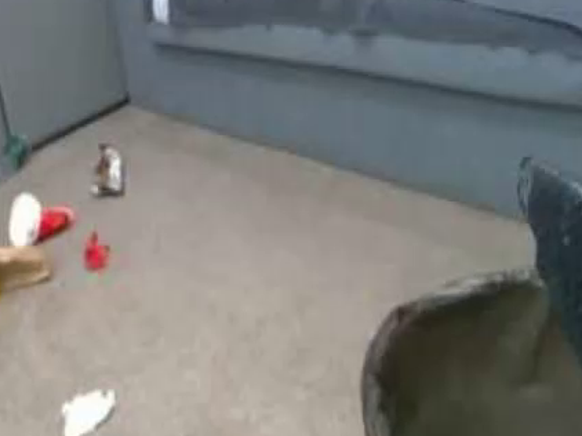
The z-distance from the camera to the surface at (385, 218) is 4 feet.
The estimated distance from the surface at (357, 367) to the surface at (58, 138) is 4 feet.
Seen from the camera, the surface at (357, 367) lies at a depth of 3 feet.
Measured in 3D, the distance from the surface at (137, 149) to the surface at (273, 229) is 2 feet.
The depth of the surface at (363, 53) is 4 feet.
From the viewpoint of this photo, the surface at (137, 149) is 6 feet away.
